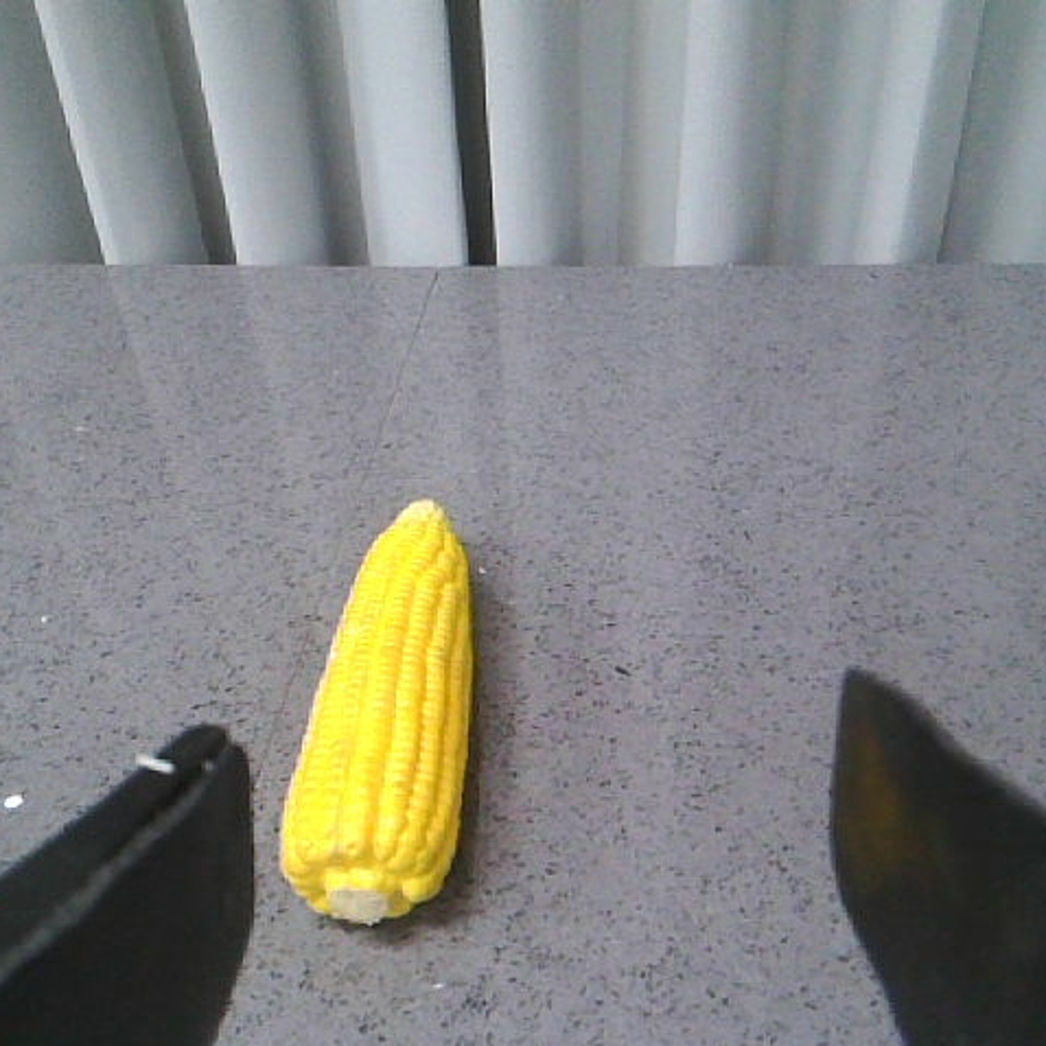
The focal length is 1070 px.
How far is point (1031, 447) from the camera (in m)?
0.50
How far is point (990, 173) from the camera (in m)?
0.66
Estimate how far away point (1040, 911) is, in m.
0.07
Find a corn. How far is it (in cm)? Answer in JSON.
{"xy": [370, 819], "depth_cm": 29.9}
